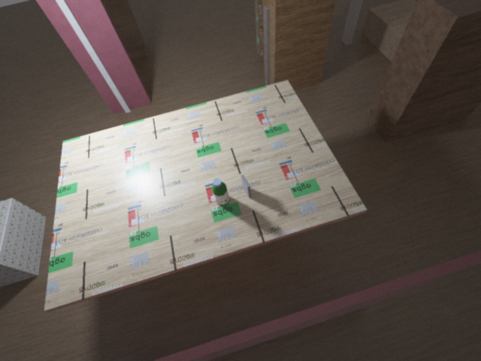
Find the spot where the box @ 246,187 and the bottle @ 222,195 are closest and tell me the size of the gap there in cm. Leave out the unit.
7
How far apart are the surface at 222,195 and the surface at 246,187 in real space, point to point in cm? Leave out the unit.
10
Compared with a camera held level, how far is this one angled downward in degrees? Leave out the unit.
58
